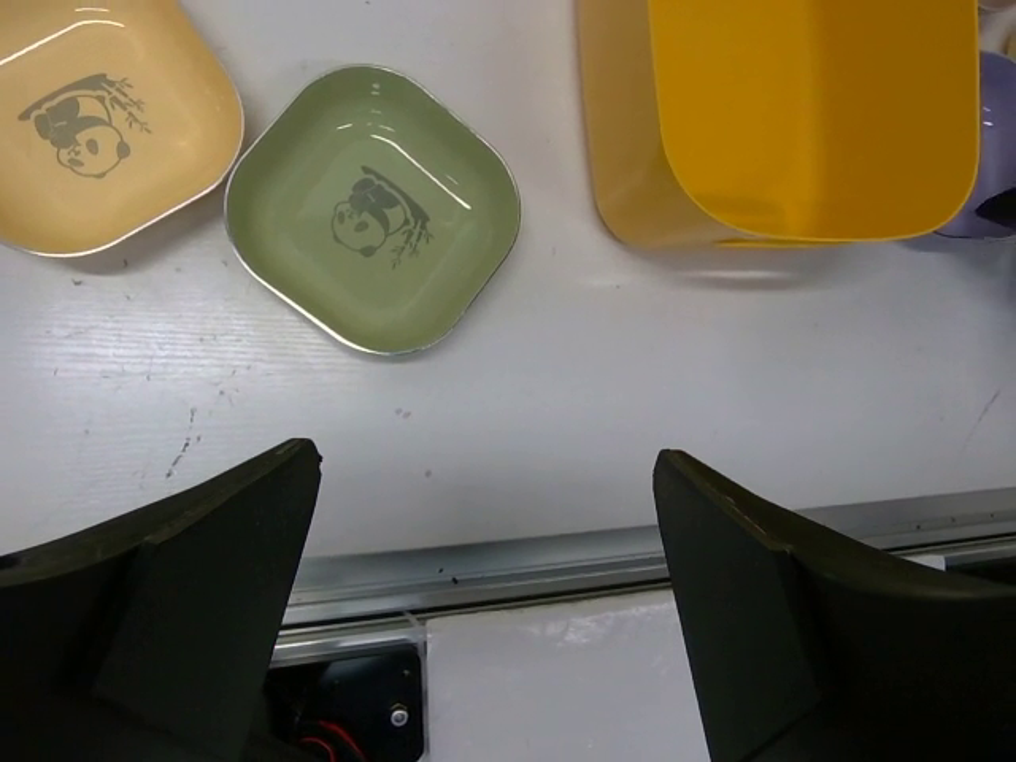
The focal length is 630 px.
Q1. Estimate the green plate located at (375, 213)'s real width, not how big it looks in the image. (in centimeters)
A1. Approximately 14.2 centimeters.

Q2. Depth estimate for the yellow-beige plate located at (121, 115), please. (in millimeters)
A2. Maybe 338 millimeters.

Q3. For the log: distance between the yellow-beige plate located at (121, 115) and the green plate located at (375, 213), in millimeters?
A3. roughly 144 millimeters

